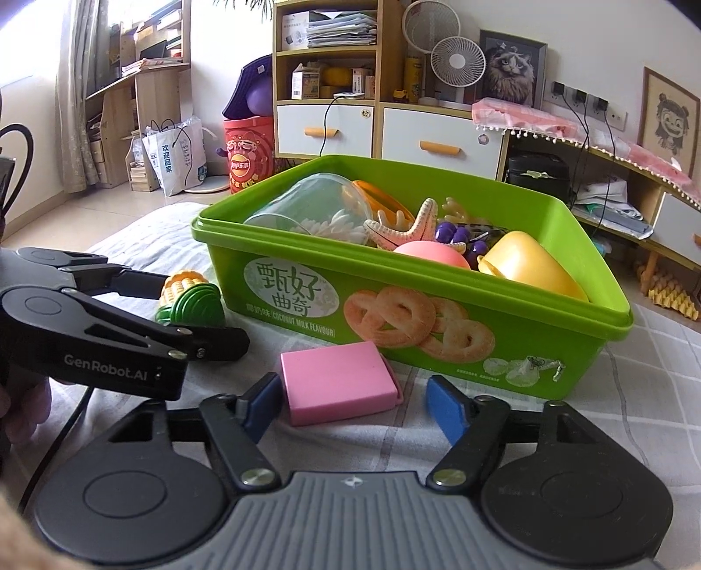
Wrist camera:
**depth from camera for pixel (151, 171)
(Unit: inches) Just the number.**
55.9

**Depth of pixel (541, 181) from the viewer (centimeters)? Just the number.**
74.0

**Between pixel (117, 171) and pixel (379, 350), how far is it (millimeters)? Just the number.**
2368

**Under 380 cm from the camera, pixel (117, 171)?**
Yes.

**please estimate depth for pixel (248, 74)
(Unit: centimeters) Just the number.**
94.0

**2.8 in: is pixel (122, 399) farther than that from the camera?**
Yes.

